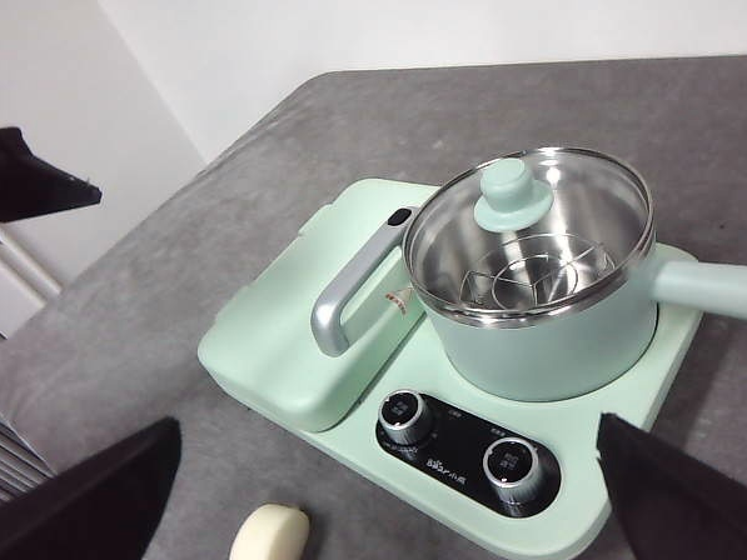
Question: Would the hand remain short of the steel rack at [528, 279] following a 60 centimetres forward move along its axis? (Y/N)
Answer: N.

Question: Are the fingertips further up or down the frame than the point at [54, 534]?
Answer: Up.

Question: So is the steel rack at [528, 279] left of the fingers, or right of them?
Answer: Right.

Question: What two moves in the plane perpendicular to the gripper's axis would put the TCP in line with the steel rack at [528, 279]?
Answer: 9.3 centimetres right / 5.1 centimetres down.

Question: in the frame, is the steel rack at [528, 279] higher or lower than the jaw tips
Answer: Higher.

